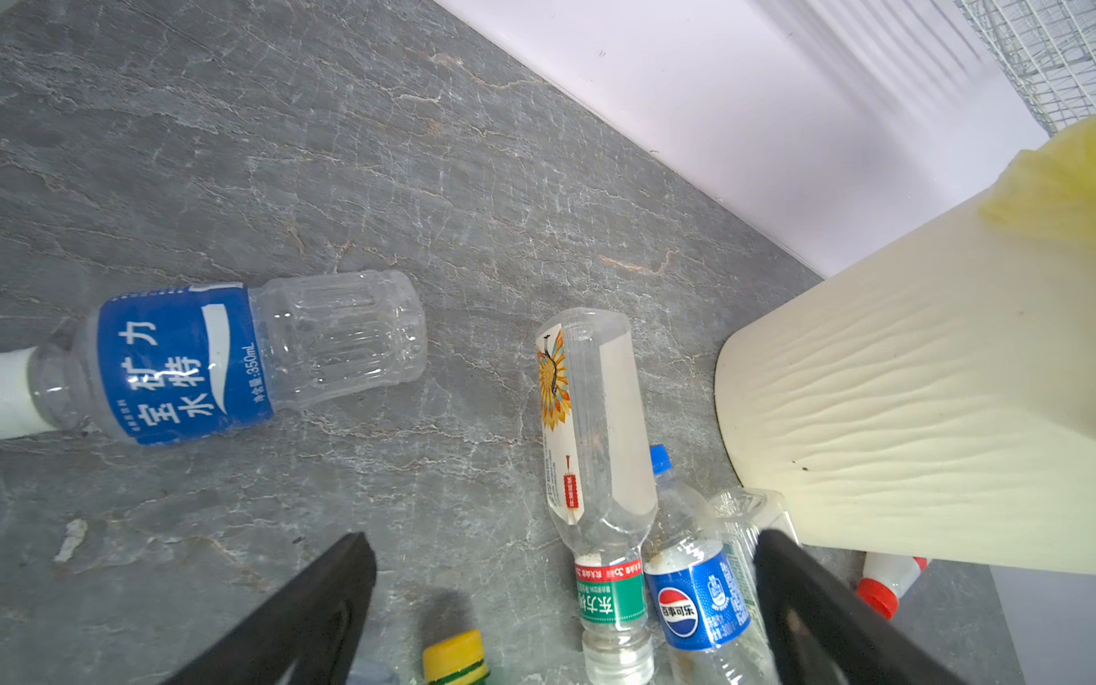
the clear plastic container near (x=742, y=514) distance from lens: 28.8 cm
